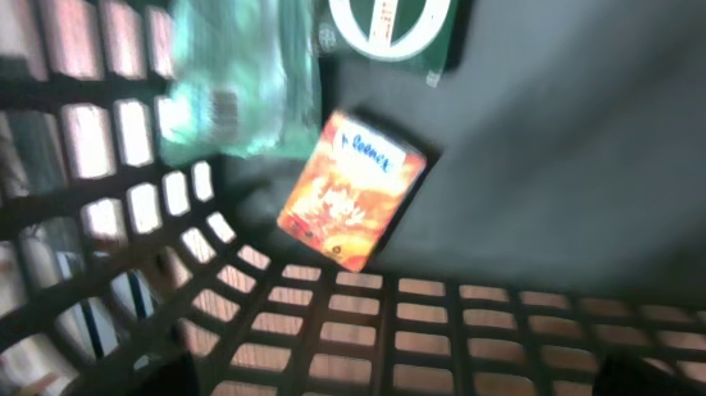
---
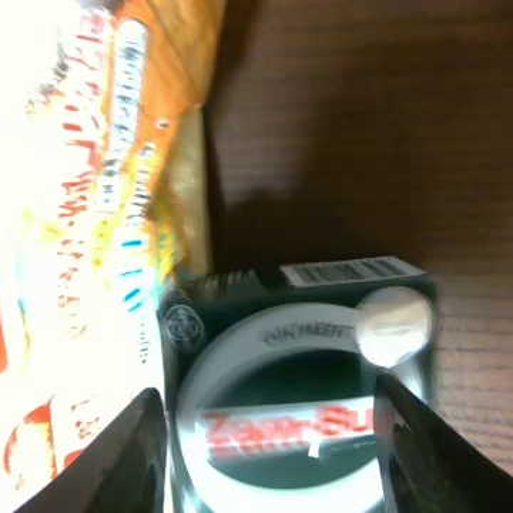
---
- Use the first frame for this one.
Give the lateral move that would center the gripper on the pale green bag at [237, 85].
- Left 69 mm
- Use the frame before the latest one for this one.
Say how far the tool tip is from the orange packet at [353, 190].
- Approx. 133 mm
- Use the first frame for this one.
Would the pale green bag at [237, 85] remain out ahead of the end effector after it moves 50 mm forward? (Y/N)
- Y
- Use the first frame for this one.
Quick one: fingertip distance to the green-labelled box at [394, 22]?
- Approx. 161 mm
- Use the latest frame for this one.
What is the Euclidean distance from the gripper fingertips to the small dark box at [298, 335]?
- Approx. 20 mm
